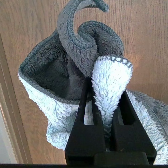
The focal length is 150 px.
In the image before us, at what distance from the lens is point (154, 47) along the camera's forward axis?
17.76 inches

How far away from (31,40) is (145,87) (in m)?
0.401

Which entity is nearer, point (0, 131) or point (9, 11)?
point (9, 11)

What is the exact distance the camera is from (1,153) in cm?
56.7

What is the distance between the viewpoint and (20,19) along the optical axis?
0.445 meters

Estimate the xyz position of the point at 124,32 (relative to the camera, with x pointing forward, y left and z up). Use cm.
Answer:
(43.9, -11.9, 14.9)

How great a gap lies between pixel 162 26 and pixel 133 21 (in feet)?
0.277

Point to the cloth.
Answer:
[84,70]

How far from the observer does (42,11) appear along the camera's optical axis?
17.03 inches

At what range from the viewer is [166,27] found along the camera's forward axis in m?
0.426

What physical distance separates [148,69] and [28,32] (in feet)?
1.277

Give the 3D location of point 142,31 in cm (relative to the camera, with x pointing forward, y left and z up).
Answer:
(43.4, -17.1, 15.3)

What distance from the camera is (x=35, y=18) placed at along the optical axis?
44.0 centimetres

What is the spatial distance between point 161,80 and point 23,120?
0.536 m

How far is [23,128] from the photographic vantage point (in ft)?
2.071

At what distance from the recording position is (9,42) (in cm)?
47.8

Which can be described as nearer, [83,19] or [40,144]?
[83,19]
